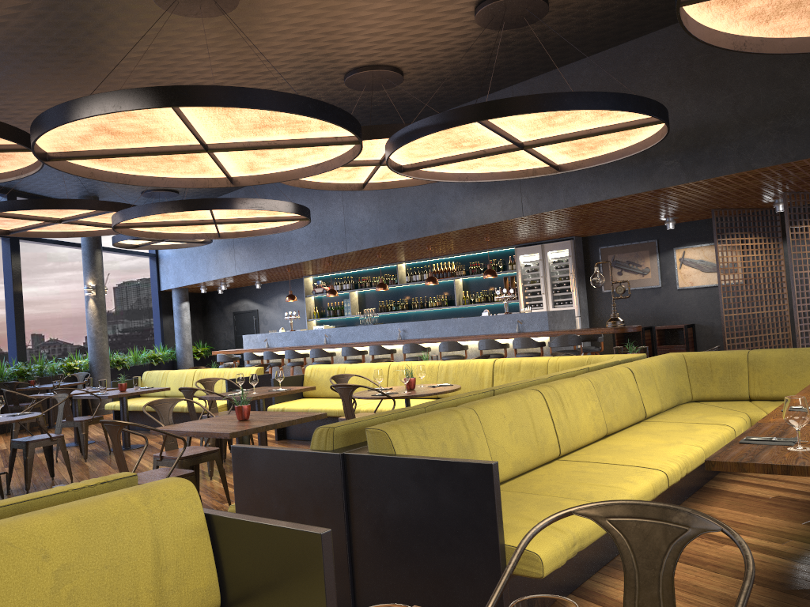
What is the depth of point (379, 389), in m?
6.715
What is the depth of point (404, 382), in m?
6.208
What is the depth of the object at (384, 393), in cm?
625.2
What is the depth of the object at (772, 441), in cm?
292.6
